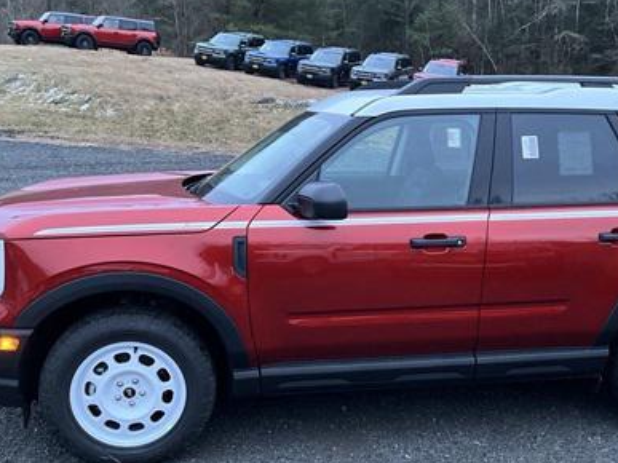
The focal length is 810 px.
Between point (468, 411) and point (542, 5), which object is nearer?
point (468, 411)

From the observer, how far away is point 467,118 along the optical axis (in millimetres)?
4172

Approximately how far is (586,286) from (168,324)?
2.11 meters

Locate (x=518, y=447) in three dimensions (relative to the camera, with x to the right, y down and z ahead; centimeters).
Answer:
(107, 111, 403)

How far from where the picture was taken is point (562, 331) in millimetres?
4110

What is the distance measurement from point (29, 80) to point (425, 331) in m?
23.3

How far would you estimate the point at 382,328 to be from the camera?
3967 mm

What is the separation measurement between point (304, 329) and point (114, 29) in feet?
125

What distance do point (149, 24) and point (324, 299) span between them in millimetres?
39018

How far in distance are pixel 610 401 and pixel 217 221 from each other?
2.55 m

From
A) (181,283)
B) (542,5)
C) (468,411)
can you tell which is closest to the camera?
(181,283)

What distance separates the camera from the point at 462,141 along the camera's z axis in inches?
164

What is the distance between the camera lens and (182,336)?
3.90 metres

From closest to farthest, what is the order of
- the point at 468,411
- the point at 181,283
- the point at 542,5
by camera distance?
the point at 181,283 < the point at 468,411 < the point at 542,5

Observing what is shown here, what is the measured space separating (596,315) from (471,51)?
52.8 meters

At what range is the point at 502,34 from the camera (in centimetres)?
5316

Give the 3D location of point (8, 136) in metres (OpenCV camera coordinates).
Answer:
(-6.86, -2.16, 19.36)

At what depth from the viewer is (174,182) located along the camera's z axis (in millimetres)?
4839

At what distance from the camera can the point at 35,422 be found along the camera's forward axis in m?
4.44

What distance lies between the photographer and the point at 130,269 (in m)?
3.81

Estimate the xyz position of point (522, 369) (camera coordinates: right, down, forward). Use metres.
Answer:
(1.12, 0.72, 4.12)

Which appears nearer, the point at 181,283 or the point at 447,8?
the point at 181,283

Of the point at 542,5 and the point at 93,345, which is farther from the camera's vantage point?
the point at 542,5
